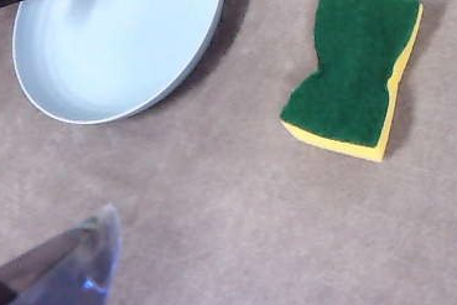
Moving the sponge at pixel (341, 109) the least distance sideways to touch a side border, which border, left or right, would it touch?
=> Right.
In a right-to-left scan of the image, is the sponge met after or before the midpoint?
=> Before.
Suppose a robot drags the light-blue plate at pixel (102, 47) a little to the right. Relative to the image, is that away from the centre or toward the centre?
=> Toward the centre.
